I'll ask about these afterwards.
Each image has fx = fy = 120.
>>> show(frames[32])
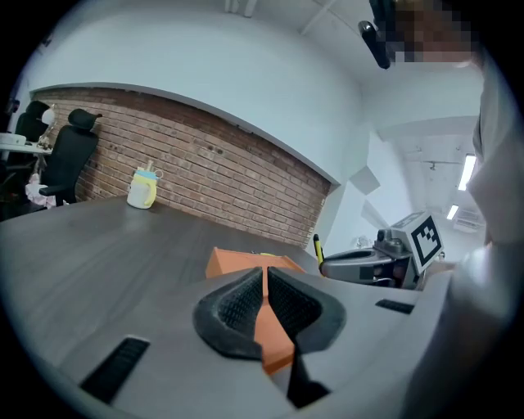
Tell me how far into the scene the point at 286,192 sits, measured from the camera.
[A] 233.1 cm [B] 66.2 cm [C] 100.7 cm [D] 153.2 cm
C
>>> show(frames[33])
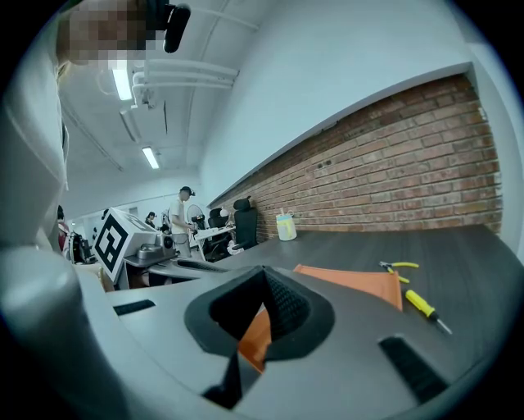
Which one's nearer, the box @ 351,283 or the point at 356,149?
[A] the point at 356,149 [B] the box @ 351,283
B
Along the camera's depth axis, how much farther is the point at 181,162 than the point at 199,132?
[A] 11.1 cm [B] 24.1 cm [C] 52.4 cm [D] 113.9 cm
D
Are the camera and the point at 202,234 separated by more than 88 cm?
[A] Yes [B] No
A
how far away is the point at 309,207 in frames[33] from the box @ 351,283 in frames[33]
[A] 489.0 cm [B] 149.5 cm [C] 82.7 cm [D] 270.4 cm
C
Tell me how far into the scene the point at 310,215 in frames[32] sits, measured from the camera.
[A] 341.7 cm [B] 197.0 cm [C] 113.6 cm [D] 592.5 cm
C
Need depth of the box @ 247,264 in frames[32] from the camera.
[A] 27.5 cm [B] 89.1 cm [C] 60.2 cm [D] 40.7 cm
A
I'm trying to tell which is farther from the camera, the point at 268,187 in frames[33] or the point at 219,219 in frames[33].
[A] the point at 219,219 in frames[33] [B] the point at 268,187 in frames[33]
A
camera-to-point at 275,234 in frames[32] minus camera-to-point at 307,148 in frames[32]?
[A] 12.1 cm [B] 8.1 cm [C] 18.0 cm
C
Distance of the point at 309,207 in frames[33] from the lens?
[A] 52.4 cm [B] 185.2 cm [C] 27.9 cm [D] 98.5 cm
D
